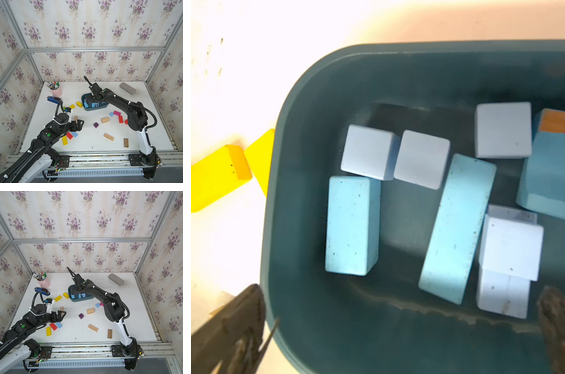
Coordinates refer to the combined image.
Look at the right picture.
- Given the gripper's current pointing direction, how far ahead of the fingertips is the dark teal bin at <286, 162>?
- 2.6 in
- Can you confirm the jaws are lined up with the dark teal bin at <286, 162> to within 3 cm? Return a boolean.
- False
